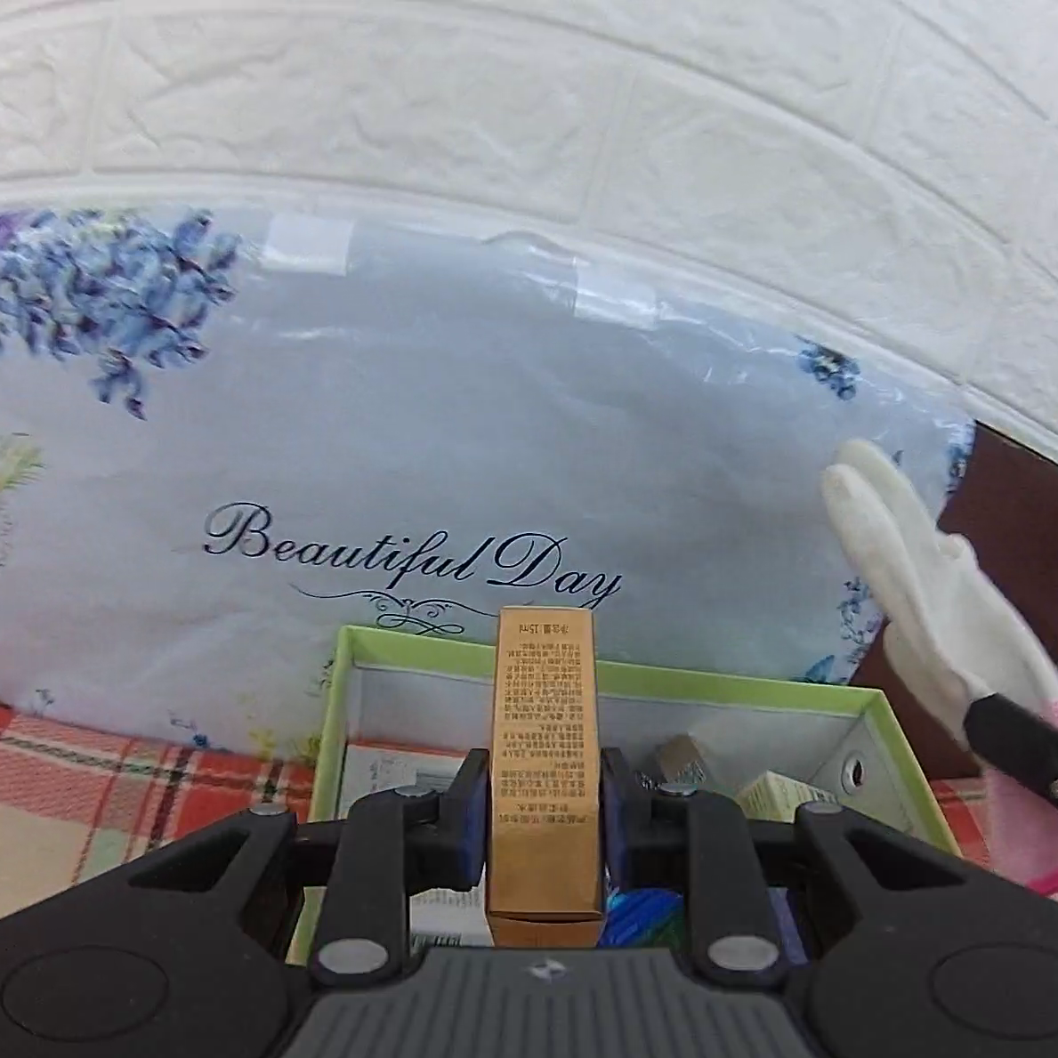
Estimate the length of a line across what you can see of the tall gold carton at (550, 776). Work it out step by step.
Physical size ~ 2.2 cm
Edge pixels: (490, 776), (601, 777)
Apparent size = sqrt((601 - 490)**2 + (777 - 776)**2) = 111 px
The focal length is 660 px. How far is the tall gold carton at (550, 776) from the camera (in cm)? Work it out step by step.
Distance from the camera = focal length * physical size / apparent size = 660 * 2.2 / 111 = 13.1 cm
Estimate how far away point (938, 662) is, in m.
0.17
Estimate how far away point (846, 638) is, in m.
0.32
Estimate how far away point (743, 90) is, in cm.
18.3
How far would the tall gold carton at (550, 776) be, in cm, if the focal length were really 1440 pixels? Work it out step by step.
Distance from the camera = focal length * physical size / apparent size = 1440 * 2.2 / 111 = 28.5 cm
